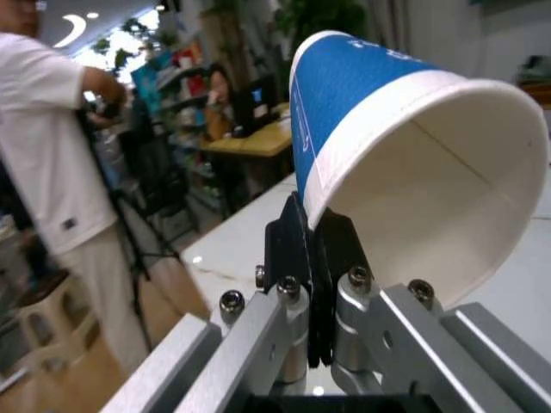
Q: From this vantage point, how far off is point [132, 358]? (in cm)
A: Approximately 143.7 cm.
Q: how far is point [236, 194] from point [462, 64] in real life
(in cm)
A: Estimated: 208.6 cm.
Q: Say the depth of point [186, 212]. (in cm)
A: Maybe 359.1 cm.
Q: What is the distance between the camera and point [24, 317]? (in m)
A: 2.077 m from the camera.
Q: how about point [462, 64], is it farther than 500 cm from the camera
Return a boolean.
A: False
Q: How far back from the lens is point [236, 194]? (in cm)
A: Estimated at 266.6 cm.
